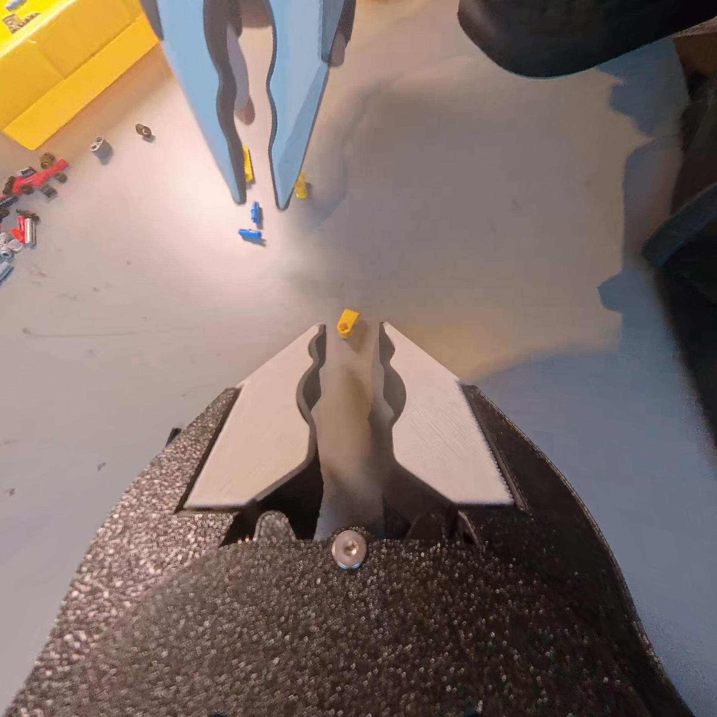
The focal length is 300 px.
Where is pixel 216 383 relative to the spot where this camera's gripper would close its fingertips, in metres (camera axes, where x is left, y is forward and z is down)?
(0.079, 0.015, 0.029)

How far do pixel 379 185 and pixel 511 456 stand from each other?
187 millimetres

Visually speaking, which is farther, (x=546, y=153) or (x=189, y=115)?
(x=189, y=115)

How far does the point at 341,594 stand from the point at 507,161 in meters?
0.238

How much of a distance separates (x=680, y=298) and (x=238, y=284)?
234 mm

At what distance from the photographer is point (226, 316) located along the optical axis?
0.181 metres

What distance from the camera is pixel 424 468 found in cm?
7.0

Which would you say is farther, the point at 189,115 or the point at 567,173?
the point at 189,115

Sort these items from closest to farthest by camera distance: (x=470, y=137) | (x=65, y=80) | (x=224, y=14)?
1. (x=224, y=14)
2. (x=470, y=137)
3. (x=65, y=80)

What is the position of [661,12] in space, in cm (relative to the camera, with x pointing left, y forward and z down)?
(-19.7, 19.5, -22.5)

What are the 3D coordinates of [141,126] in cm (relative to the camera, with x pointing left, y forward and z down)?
(16.8, 23.2, -18.0)

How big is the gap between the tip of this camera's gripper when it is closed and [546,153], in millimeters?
169

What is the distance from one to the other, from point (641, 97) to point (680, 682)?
0.305m

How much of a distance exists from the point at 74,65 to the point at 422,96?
0.867ft

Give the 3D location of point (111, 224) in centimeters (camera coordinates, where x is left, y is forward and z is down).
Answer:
(17.6, 21.4, -9.5)

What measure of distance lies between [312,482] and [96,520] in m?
0.153

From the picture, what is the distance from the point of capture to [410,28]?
0.242 meters

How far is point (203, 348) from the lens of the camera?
0.176 meters

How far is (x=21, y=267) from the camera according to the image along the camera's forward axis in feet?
0.694

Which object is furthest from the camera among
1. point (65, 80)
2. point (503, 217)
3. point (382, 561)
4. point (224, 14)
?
point (65, 80)

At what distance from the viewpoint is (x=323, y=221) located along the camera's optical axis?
0.636ft

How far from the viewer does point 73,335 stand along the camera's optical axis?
18.9cm

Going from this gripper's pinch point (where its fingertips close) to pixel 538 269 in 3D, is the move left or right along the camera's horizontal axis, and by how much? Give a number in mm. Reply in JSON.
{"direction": "right", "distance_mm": 100}

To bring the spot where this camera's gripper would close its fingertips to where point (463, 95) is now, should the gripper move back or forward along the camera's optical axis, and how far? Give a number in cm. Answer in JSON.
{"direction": "forward", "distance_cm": 6.0}

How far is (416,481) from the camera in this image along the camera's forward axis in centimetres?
6.8

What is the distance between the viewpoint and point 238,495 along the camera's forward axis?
64mm

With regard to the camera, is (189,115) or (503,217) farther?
(189,115)
